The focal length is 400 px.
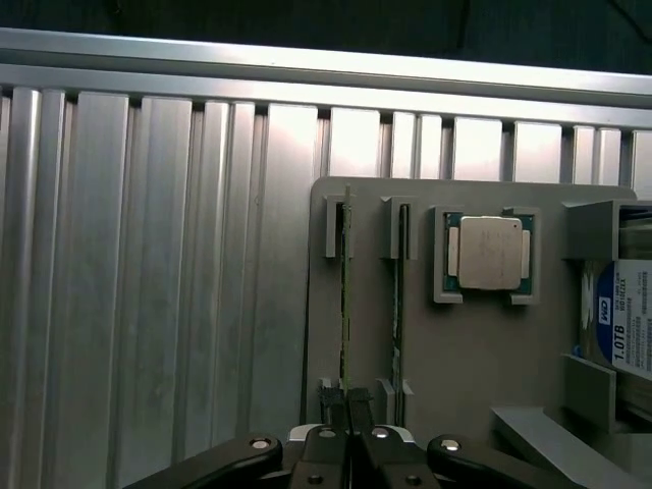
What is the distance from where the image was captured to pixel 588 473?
179mm

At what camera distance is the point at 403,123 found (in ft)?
0.841

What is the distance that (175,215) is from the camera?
250 mm

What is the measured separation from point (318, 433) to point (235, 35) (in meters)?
1.201

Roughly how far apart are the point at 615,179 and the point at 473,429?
186 mm

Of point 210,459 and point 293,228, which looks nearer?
point 210,459

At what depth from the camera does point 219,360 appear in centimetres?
25.0

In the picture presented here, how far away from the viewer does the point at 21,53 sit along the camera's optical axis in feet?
0.811

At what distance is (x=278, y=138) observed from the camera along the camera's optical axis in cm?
25.3

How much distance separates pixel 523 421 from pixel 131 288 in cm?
25.0

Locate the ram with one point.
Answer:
(346,296)

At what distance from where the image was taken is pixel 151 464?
9.73 inches

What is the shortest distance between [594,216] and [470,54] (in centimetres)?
107.6

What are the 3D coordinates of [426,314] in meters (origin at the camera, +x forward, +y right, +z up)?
(0.247, 0.062, -0.040)

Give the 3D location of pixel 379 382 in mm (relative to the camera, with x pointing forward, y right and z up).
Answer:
(242, 33, -81)

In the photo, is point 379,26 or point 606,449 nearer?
point 606,449

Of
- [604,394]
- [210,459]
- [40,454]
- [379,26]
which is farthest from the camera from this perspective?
[379,26]

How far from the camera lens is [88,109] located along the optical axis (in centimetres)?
24.9
